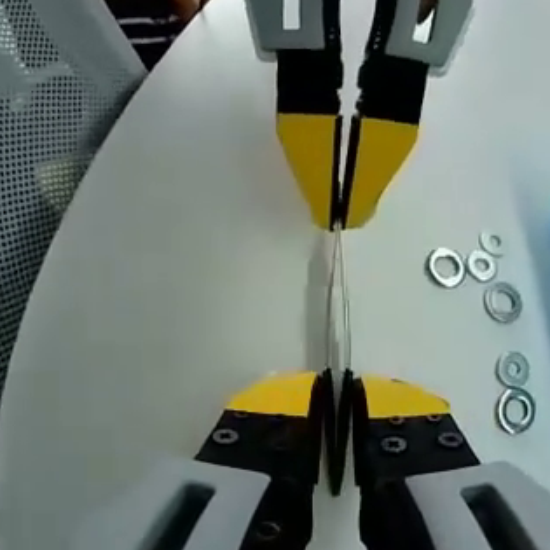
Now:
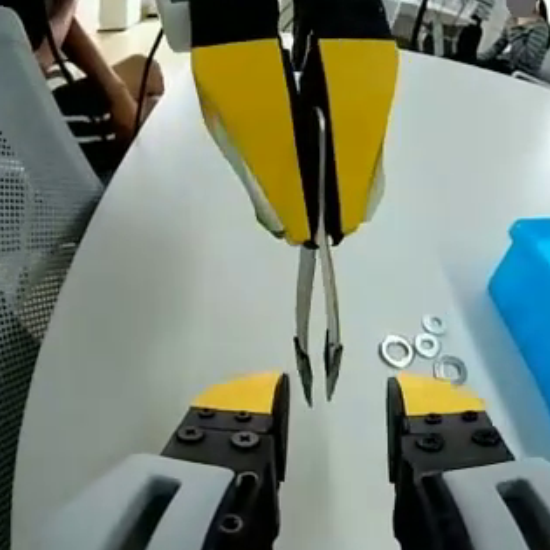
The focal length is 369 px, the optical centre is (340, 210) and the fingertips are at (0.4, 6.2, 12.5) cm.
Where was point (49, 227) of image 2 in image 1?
[87, 113]
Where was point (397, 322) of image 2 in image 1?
[450, 237]
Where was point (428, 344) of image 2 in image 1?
[483, 265]
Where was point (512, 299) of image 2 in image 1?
out of view
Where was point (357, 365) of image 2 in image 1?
[398, 278]
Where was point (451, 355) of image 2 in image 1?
[507, 282]
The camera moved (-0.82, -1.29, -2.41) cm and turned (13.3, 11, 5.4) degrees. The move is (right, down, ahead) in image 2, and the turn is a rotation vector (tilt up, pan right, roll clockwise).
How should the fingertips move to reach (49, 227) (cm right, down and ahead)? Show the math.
Match in image 1: (87, 113)
Lens distortion: too large to triangulate
Estimated depth ≈ 18.7 cm
Right of the camera ≈ -19.1 cm
Down from the camera ≈ 1.2 cm
Offset = (right, down, depth) − fingertips = (-19.1, 1.2, 18.7) − (0.4, 6.2, 12.5) = (-19.5, -5.0, 6.2) cm
Between the fingers? no
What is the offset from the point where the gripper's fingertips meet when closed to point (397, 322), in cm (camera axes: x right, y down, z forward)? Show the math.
Match in image 1: (450, 237)
Lens distortion: too large to triangulate
Estimated depth ≈ 19.6 cm
Right of the camera ≈ 3.1 cm
Down from the camera ≈ 6.2 cm
Offset = (right, down, depth) − fingertips = (3.1, 6.2, 19.6) − (0.4, 6.2, 12.5) = (2.7, 0.0, 7.1) cm
Between the fingers? no
